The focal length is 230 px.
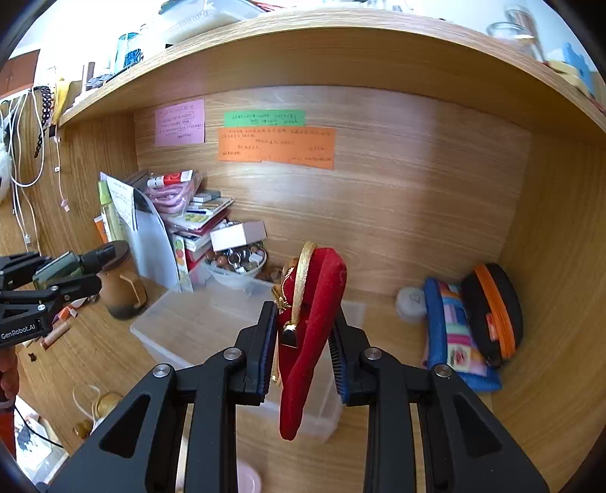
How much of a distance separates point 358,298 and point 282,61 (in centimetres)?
37.5

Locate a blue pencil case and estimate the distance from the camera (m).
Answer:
[455, 334], 0.243 m

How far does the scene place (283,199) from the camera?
0.39 metres

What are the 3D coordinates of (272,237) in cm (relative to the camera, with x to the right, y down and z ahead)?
(-4.8, -2.7, 43.0)

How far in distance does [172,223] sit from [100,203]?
23.6 cm

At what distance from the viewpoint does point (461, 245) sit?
31.9 cm

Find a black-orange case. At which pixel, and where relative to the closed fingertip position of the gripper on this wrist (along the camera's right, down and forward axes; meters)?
[492, 311], offset (0.241, 0.038, 0.082)

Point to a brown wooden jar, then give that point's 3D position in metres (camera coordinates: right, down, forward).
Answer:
[121, 281], at (-0.276, 0.045, 0.287)

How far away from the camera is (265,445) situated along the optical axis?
0.618ft

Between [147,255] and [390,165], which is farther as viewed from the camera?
[147,255]

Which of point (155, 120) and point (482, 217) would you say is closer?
point (482, 217)

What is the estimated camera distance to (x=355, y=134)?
30.1 centimetres

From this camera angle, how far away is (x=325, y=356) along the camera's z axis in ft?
0.98

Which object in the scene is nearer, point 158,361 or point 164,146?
point 158,361

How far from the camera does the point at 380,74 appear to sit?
18.1 cm

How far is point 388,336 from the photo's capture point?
1.084 feet

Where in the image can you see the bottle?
(63, 267)

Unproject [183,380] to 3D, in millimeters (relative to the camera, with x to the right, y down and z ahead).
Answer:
(-39, 44, 64)

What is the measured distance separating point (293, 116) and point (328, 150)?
7.5 centimetres

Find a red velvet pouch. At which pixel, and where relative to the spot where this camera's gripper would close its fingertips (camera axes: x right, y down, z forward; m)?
[314, 334], offset (0.004, -0.009, -0.054)

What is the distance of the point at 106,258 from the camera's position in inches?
8.19

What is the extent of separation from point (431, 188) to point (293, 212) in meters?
0.23
